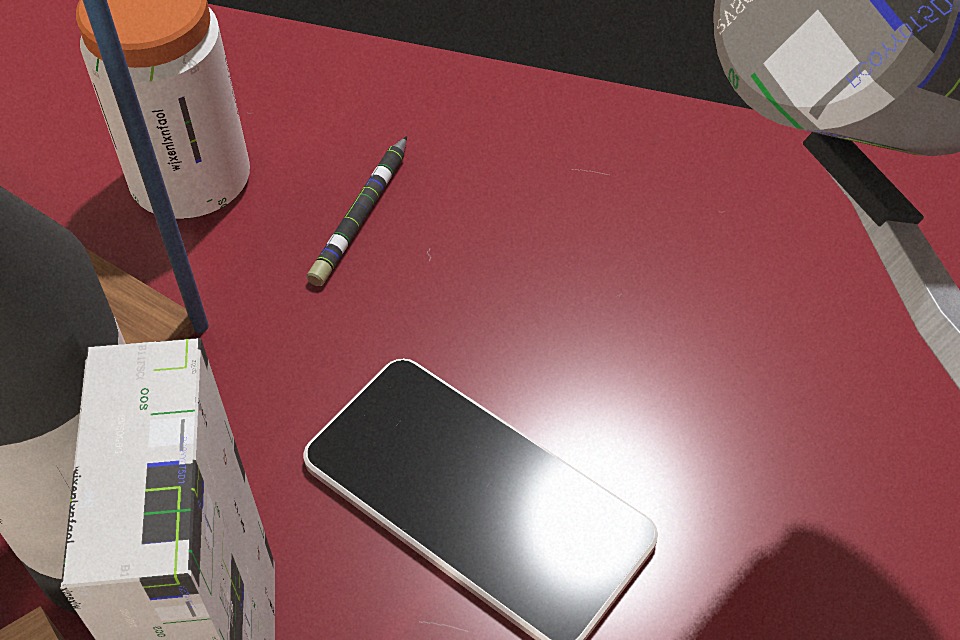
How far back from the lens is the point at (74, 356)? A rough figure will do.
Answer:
0.41m
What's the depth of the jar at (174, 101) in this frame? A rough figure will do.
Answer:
0.60m
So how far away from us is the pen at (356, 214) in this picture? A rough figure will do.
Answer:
0.67m
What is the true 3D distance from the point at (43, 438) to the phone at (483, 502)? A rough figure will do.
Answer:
0.21m
